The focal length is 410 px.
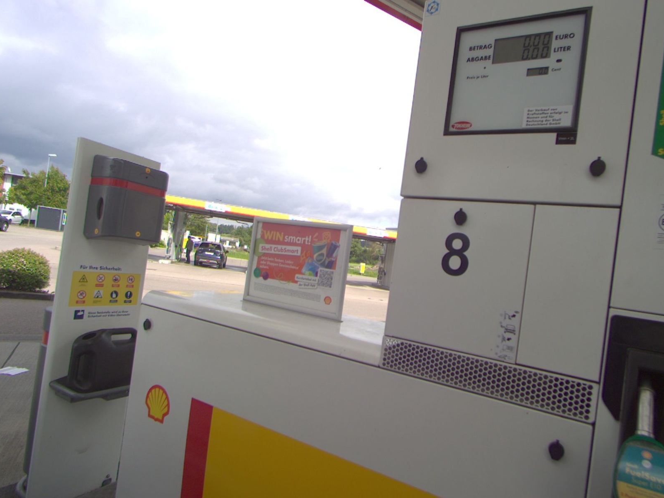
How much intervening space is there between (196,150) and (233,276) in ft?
66.1

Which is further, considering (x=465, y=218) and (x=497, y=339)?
(x=465, y=218)

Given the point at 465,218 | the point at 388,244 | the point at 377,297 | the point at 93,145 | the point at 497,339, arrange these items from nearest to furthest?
the point at 93,145 → the point at 497,339 → the point at 377,297 → the point at 388,244 → the point at 465,218

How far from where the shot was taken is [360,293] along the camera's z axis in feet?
74.5

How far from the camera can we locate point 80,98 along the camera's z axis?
1.89m

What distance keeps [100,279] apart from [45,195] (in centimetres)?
4160

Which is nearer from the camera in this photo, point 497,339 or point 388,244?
point 497,339

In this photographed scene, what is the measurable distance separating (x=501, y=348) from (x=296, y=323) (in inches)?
203

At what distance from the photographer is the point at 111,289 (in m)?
11.9

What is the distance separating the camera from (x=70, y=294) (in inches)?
402

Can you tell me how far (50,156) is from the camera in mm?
48508

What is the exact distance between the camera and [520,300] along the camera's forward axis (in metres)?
26.9

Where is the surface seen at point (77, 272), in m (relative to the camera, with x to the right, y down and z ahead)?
(-8.85, 0.81, 14.69)

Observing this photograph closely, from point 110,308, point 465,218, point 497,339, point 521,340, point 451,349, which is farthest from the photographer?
point 465,218

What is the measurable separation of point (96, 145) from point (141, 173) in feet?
0.89

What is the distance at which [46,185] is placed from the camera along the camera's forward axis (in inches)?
1899

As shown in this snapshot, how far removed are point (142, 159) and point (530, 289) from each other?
2819 cm

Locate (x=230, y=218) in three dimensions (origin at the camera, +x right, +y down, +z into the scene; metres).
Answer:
(-7.23, -2.10, 29.92)

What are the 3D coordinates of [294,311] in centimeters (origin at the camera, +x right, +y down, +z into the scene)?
(-115, 187, 1279)

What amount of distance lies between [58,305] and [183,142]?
293 inches

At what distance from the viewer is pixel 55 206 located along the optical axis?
49.7 metres

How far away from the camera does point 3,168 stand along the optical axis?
36.1m

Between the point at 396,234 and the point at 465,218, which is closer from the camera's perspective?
the point at 396,234
